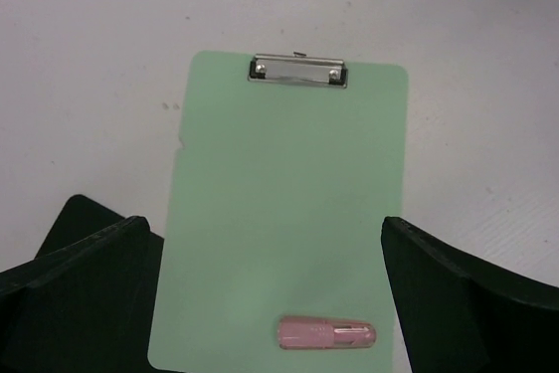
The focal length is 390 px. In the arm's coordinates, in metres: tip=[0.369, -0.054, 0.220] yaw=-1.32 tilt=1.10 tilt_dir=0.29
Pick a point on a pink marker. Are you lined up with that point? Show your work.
Pink marker: at (299, 331)
Going straight down, the gripper lands at: (290, 249)
Gap right in the image ≈ 0.009 m
Gap up in the image ≈ -0.071 m
Image right, in the arm's axes = (cos(yaw), sin(yaw)) = (cos(-1.32), sin(-1.32)) = (0.248, -0.969)
Image up, in the arm's axes = (-sin(yaw), cos(yaw)) = (0.969, 0.248)
Move = gap right × image right + gap up × image up = 0.009 × (0.248, -0.969) + (-0.071) × (0.969, 0.248) = (-0.067, -0.026) m
Target = tip + move = (0.369, -0.054) + (-0.067, -0.026) = (0.302, -0.080) m
Length of the move = √((-0.067)² + (-0.026)²) = 0.072 m
Lined up (within 0.02 m)? 0.072 ≥ 0.02, so no
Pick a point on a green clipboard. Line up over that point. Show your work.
Green clipboard: at (288, 171)
Going straight down, the gripper lands at: (290, 249)
Gap right in the image ≈ -0.001 m
Gap up in the image ≈ 0.074 m
Image right, in the arm's axes = (cos(yaw), sin(yaw)) = (cos(-1.32), sin(-1.32)) = (0.248, -0.969)
Image up, in the arm's axes = (-sin(yaw), cos(yaw)) = (0.969, 0.248)
Move = gap right × image right + gap up × image up = -0.001 × (0.248, -0.969) + 0.074 × (0.969, 0.248) = (0.071, 0.019) m
Target = tip + move = (0.369, -0.054) + (0.071, 0.019) = (0.440, -0.035) m
Length of the move = √(0.071² + 0.019²) = 0.073 m
Already lined up (within 0.02 m)? 0.073 ≥ 0.02, so no
